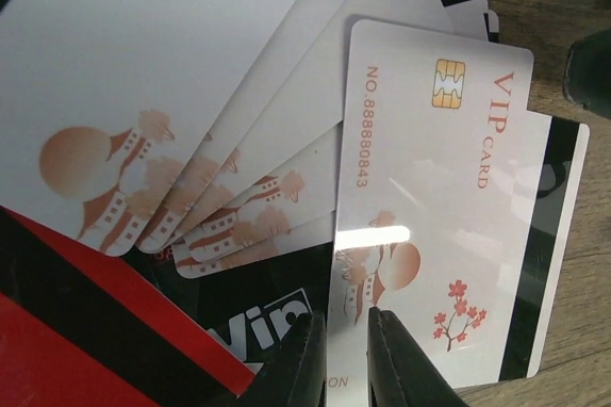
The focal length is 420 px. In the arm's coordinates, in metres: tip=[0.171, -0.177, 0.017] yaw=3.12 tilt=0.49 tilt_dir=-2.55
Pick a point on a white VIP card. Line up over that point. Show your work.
White VIP card: at (114, 42)
Spot straight below the gripper: (334, 320)
Gap right in the picture ≈ -0.041 m
Gap up in the picture ≈ 0.063 m
Picture right, in the arm's axes = (cos(yaw), sin(yaw)) = (cos(3.12), sin(3.12)) = (-1.000, 0.022)
Picture up, in the arm's axes = (-sin(yaw), cos(yaw)) = (-0.022, -1.000)
Move = gap right · picture right + gap up · picture up = -0.041 · (-1.000, 0.022) + 0.063 · (-0.022, -1.000) = (0.040, -0.064) m
New position = tip + move = (0.171, -0.177) + (0.040, -0.064) = (0.211, -0.241) m
Distance to move = √(0.040² + (-0.064)²) = 0.075 m
Lined up to begin with (within 0.02 m)? 0.075 ≥ 0.02, so no
